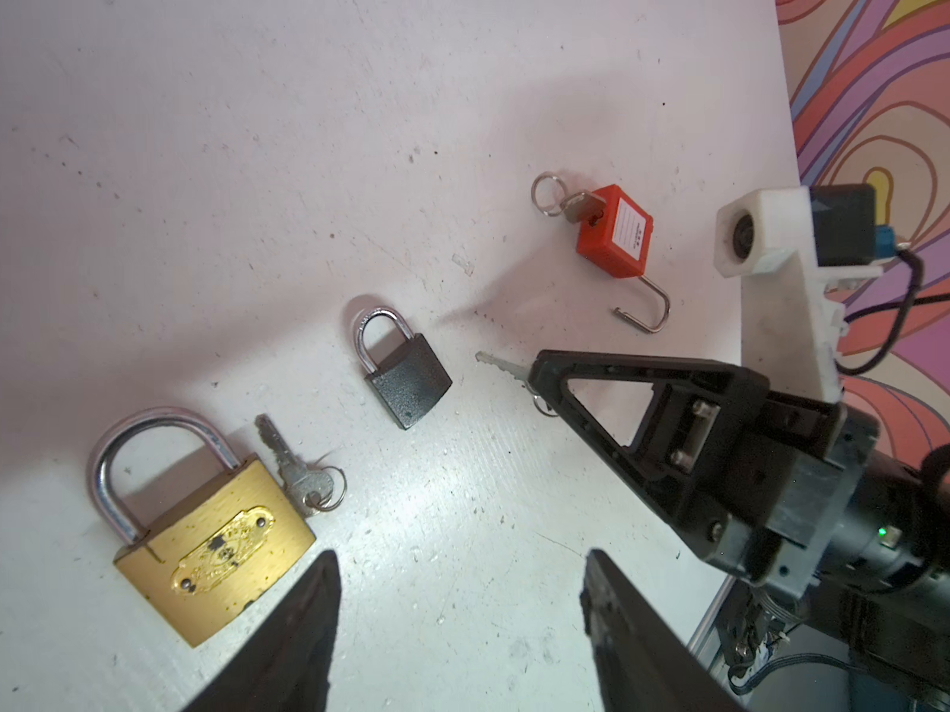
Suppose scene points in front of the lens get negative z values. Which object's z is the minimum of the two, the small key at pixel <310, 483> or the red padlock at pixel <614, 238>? the red padlock
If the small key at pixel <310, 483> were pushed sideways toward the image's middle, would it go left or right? right
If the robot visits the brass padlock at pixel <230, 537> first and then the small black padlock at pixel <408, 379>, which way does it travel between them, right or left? right
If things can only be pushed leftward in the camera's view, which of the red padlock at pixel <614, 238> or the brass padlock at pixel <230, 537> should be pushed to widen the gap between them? the brass padlock
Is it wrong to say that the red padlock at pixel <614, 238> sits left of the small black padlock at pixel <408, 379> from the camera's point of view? yes
